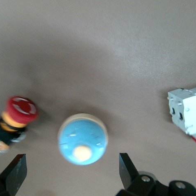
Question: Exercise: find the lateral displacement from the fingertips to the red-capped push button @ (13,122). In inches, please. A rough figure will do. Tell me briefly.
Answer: 3 inches to the left, more or less.

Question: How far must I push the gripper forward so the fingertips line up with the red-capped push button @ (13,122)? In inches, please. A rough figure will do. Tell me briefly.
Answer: Approximately 1 inch.

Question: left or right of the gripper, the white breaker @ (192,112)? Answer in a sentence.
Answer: I'm going with right.

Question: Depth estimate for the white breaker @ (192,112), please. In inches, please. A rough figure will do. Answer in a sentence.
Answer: That's 6 inches.

